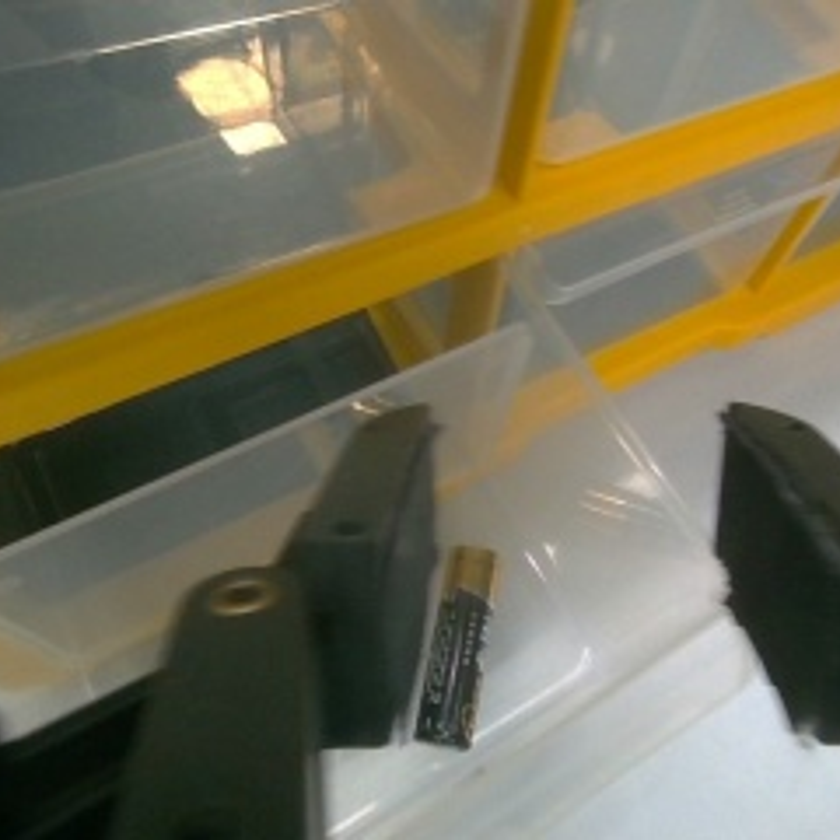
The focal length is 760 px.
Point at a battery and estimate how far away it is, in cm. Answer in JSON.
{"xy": [463, 607], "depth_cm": 20.1}
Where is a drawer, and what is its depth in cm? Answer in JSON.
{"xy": [47, 162], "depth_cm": 9.7}
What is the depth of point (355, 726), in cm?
8.0
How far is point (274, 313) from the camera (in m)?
0.129
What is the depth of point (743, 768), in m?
0.219
